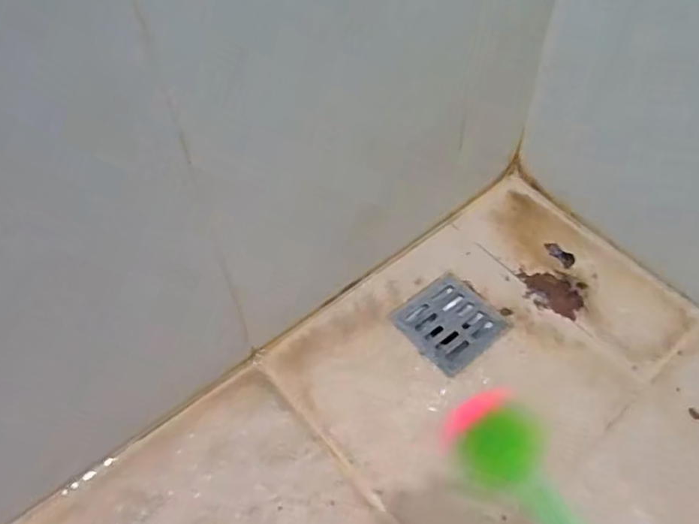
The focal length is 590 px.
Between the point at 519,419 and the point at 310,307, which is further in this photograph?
the point at 310,307

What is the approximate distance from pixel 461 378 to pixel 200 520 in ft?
0.921

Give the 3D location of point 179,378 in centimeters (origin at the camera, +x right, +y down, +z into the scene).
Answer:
(-15.4, 10.7, 55.1)

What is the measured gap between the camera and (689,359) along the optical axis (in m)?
0.610

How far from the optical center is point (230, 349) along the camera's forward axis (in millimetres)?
589

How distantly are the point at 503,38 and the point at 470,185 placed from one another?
187 mm

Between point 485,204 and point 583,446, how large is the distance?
1.069 feet

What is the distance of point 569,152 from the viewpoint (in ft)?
2.342

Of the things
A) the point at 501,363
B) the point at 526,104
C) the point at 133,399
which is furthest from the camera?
the point at 526,104

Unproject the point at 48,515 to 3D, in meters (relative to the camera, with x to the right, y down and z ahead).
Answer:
(-0.266, 0.225, 0.544)

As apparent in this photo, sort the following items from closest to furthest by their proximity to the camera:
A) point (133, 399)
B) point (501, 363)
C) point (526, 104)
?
point (133, 399)
point (501, 363)
point (526, 104)

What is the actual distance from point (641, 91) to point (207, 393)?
0.566 meters

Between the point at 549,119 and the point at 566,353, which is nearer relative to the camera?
the point at 566,353

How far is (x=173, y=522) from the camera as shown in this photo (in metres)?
0.537

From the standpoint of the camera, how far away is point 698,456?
0.552 m

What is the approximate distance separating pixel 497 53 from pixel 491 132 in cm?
10.3

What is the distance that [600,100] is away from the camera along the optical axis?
66.8cm

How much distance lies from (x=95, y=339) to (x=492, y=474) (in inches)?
14.36

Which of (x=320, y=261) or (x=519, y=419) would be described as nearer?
(x=519, y=419)

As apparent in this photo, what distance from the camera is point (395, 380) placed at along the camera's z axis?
612mm

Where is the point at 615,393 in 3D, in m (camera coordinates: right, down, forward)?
(0.276, 0.137, 0.597)

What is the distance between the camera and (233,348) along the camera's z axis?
59.0 cm

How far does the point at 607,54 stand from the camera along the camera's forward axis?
25.31 inches
